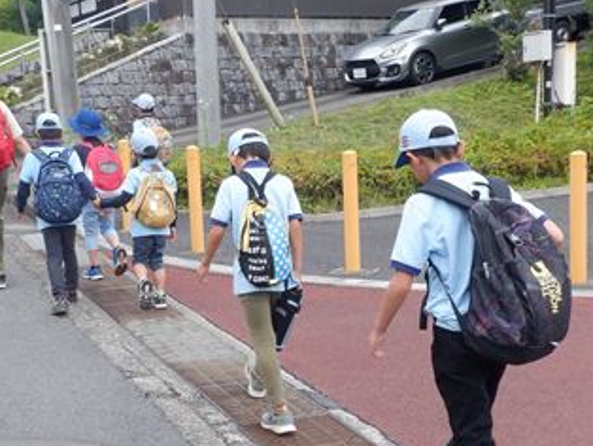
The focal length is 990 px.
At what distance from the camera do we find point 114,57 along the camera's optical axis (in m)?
21.3

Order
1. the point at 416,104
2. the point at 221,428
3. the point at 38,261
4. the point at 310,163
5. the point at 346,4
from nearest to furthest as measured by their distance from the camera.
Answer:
the point at 221,428 → the point at 38,261 → the point at 310,163 → the point at 416,104 → the point at 346,4

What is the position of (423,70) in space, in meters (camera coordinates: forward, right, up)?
(20.82, 2.58, 3.09)

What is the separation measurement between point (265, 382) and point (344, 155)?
436 centimetres

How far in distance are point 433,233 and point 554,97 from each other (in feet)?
41.6

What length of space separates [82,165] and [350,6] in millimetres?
17036

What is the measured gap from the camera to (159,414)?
5.46 m

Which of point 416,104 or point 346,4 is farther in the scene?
point 346,4

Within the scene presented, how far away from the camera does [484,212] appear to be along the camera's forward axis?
11.5ft

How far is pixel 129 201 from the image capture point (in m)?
7.46

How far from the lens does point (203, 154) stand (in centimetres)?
1334

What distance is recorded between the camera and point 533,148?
13.1 meters

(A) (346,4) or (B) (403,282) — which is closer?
(B) (403,282)

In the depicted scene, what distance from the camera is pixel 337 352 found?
6.77 m

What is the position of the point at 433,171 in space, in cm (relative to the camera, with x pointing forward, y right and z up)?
(388, 52, 20)

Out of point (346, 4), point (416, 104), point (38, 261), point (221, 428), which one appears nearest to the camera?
point (221, 428)

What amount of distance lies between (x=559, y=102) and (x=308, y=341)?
9824mm

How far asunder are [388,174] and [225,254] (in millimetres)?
3056

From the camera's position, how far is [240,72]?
2242 centimetres

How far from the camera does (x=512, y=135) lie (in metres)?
13.9

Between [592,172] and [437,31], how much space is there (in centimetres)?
846

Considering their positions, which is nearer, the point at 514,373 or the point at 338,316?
the point at 514,373

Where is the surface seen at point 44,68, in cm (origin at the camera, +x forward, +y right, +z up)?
(1279, -327, 200)
